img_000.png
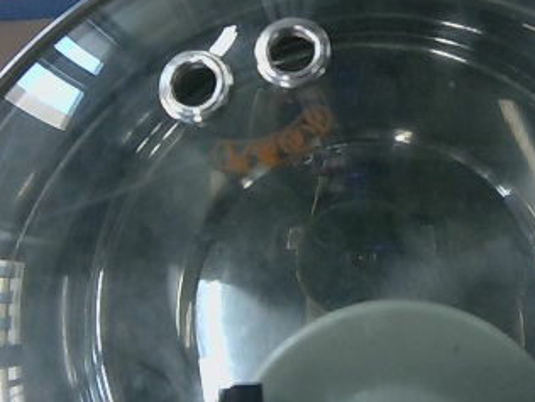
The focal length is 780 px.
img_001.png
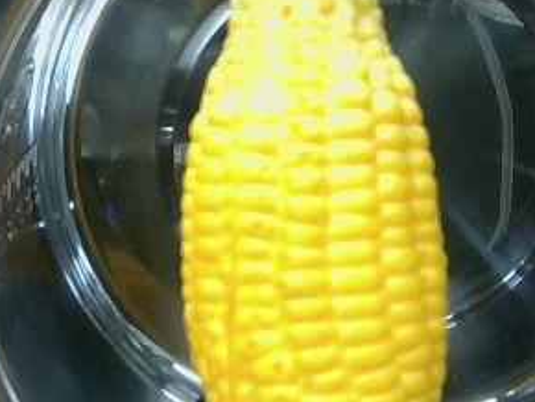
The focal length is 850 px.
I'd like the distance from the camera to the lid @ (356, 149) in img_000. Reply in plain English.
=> 0.272 m.
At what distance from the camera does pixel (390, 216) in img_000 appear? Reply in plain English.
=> That's 0.279 m.
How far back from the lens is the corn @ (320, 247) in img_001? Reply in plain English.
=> I'd estimate 0.127 m.
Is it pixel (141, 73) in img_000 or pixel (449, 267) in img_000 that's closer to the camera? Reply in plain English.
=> Pixel (141, 73) in img_000 is closer.
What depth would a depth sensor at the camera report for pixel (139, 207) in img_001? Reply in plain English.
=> Around 0.271 m.
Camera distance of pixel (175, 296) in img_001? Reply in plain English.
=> 0.280 m, roughly.
